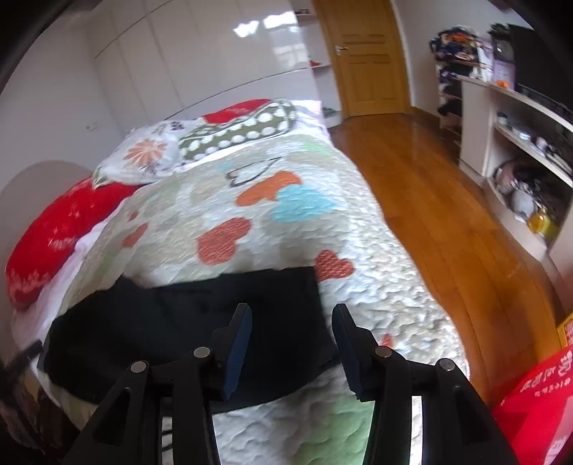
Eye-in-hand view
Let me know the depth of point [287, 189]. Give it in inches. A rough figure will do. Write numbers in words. fourteen inches
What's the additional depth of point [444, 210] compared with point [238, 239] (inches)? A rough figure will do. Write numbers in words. twenty-five inches
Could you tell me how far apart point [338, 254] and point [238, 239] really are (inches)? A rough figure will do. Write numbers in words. five inches
